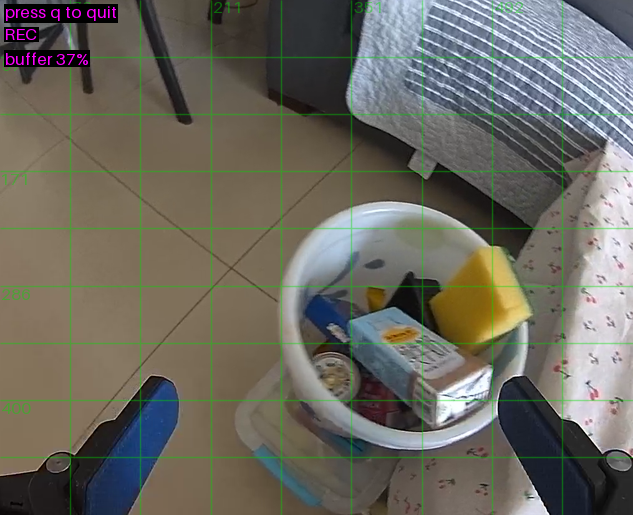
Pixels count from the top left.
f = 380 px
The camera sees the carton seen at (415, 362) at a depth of 10 inches.
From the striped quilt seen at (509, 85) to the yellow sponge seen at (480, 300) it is 16 inches.
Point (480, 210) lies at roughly 29 inches from the camera.
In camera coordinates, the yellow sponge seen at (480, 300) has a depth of 10 inches.
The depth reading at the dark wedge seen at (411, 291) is 13 inches.
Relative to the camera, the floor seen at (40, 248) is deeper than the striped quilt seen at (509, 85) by 4 inches.
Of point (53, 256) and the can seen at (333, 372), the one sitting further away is point (53, 256).
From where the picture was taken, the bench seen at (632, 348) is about 10 inches away.
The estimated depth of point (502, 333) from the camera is 10 inches.
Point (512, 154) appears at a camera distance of 22 inches.
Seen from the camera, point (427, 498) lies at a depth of 10 inches.
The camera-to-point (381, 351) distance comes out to 11 inches.
